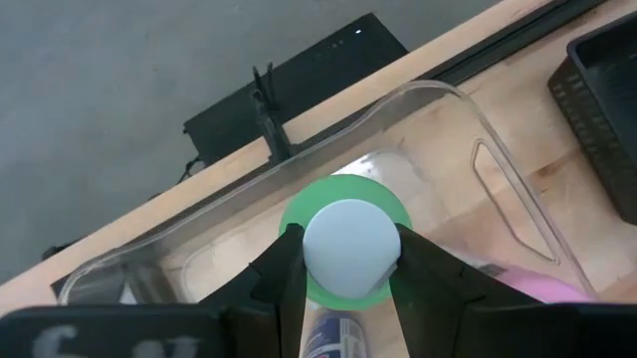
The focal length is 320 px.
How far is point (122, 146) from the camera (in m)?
1.14
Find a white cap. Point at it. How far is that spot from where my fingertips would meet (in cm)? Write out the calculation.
Where the fingertips would meet: pixel (350, 238), depth ≈ 11.0 cm
White cap: pixel (352, 238), depth ≈ 9.0 cm
Forward = object depth − fingertip depth = 9.0 − 11.0 = -2.0 cm
Right of the fingertips ≈ -0.1 cm
Down from the fingertips ≈ -0.3 cm
Distance = √(forward² + right² + down²) = √((-2.0)² + (-0.1)² + (-0.3)²) = 2.0 cm
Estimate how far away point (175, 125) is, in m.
1.13
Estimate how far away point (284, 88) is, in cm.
54.5
